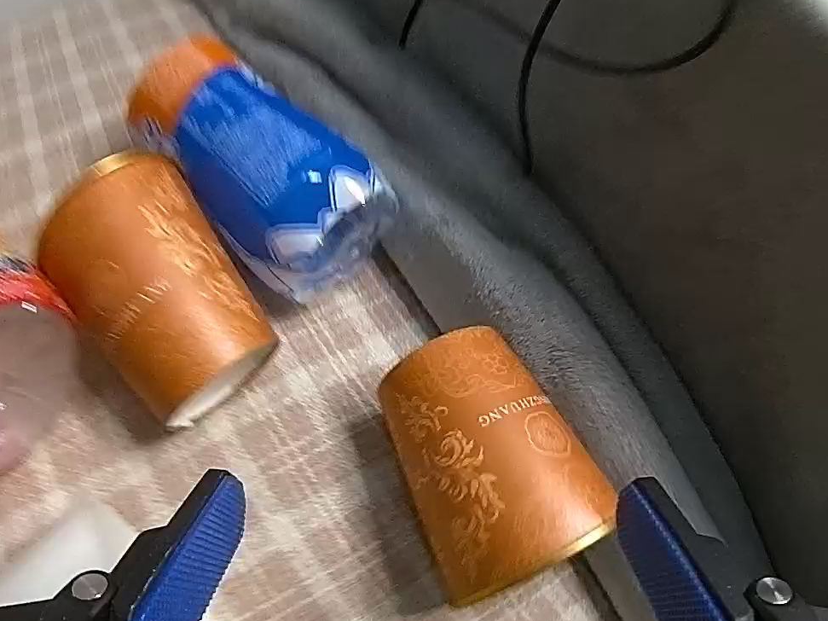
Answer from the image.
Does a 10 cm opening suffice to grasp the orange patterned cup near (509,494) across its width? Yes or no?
Yes
